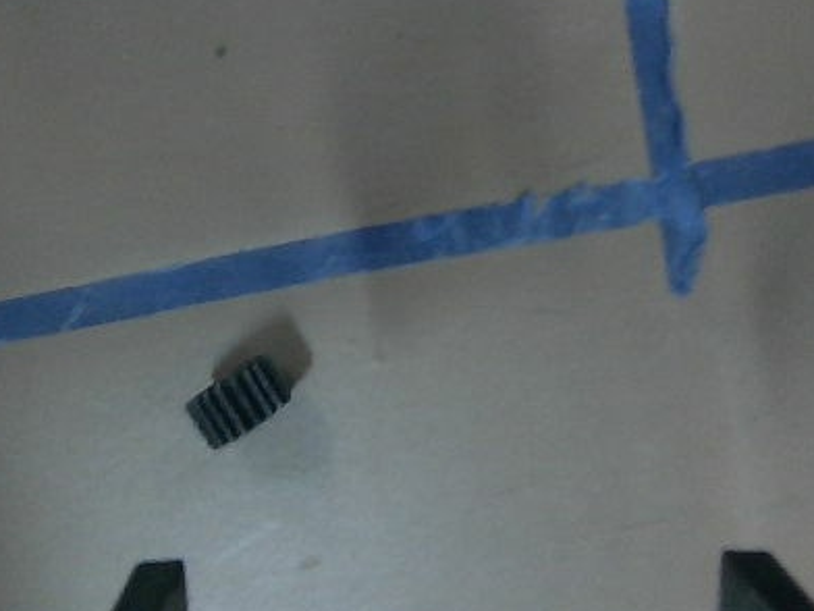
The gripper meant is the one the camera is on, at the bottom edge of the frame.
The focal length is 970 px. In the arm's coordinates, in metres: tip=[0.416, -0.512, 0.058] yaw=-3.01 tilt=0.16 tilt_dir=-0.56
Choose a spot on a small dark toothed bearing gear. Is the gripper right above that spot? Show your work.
Small dark toothed bearing gear: pixel (250, 395)
Going straight down, the gripper lands at: (462, 489)
Error right in the picture: about -0.047 m
Error up in the picture: about 0.022 m
Picture right, in the arm's axes = (cos(yaw), sin(yaw)) = (cos(-3.01), sin(-3.01)) = (-0.991, -0.131)
Picture up, in the arm's axes = (-sin(yaw), cos(yaw)) = (0.131, -0.991)
Move = error right * picture right + error up * picture up = -0.047 * (-0.991, -0.131) + 0.022 * (0.131, -0.991) = (0.049, -0.016) m
New position = tip + move = (0.416, -0.512) + (0.049, -0.016) = (0.465, -0.528) m
Distance to move = sqrt(0.049^2 + (-0.016)^2) = 0.052 m
Lined up (within 0.02 m)? 0.052 >= 0.02, so no
